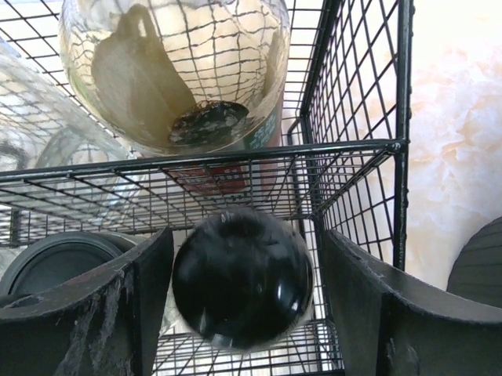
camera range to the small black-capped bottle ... 120 mm.
